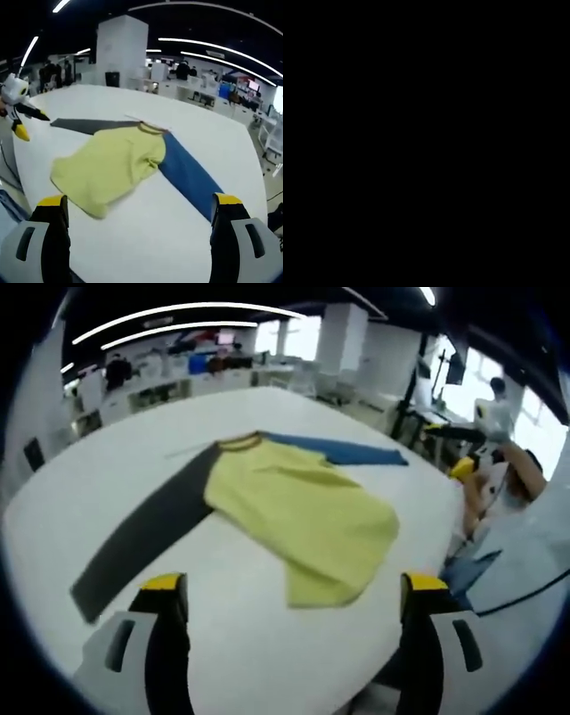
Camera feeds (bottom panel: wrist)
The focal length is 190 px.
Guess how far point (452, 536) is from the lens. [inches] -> I'd say 12.0 inches.
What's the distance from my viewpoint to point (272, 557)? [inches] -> About 9.6 inches.
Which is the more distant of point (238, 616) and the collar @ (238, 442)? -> I think the collar @ (238, 442).
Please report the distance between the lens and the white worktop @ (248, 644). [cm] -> Its depth is about 15.5 centimetres.
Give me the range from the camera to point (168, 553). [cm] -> 21.8 centimetres.
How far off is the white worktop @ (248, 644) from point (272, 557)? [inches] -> Estimated: 4.7 inches.
